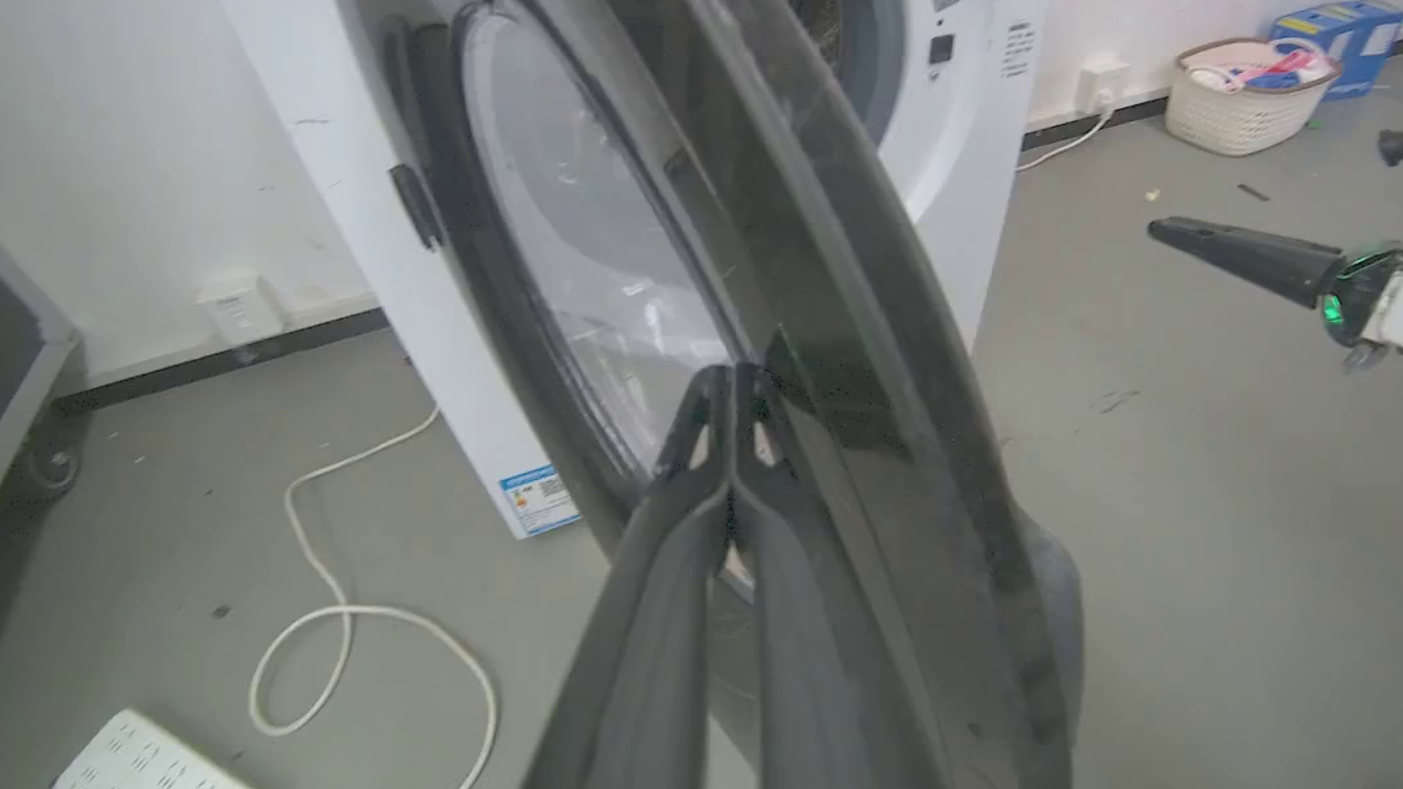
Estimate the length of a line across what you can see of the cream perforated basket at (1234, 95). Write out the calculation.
Actual size ≈ 27.7 cm
Endpoints: (1174, 80), (1311, 114)
Size in the image = √((1311 − 1174)² + (114 − 80)²) = 141 px
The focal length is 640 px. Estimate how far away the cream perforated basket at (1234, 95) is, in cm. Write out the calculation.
Distance = focal length × actual size ÷ size in the image = 640 × 27.7 ÷ 141 = 125.7 cm
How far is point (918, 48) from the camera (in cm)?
55.3
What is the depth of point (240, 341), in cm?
103.5
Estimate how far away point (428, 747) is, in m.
0.622
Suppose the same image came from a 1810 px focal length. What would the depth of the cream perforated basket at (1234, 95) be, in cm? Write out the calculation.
Distance = focal length × actual size ÷ size in the image = 1810 × 27.7 ÷ 141 = 355.6 cm
